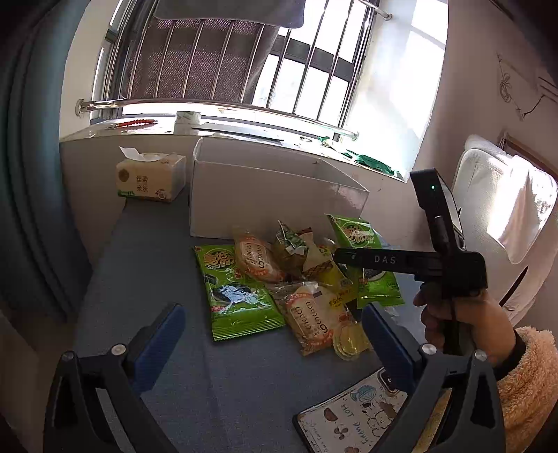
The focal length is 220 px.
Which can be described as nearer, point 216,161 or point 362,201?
point 362,201

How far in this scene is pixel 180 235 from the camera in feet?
1.024

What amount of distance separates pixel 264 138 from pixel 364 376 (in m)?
0.619

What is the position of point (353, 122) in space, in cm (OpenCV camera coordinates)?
(43.2, -65.4, 98.8)

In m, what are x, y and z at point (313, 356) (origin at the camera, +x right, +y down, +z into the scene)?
(0.040, 0.120, 0.200)

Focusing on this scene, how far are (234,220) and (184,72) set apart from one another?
808 mm

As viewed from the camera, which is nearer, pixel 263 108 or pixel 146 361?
pixel 146 361

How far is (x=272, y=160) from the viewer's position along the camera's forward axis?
0.470m

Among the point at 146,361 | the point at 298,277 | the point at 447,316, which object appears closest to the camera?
the point at 146,361

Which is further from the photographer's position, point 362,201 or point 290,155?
point 290,155

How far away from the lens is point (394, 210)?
2.557 feet

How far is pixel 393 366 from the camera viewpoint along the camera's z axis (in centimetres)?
6.9

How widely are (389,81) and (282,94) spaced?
0.530m

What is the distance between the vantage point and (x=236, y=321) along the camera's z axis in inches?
8.01

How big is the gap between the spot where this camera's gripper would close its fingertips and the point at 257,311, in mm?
99

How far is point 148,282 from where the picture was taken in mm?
222

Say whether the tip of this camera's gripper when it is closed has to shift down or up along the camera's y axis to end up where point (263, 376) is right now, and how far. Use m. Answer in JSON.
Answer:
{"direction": "down", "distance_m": 0.090}

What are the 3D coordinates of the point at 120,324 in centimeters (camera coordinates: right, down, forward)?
(-15.9, 8.5, 16.6)

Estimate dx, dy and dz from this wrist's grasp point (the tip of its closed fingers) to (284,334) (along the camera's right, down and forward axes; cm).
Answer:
(1.0, 6.6, 8.6)

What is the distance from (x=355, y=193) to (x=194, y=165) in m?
0.253

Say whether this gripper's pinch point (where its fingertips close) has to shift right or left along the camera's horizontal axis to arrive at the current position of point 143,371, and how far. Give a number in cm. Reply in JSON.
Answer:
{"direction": "left", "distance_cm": 5.0}

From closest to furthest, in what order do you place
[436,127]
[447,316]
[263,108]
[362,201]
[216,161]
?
[447,316], [362,201], [216,161], [436,127], [263,108]

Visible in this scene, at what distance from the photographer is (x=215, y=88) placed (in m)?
0.717

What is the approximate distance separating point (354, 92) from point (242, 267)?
1182mm

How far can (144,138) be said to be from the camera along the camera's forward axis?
39.9cm

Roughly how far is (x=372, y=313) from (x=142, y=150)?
21.51 inches

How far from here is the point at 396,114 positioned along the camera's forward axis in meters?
0.714
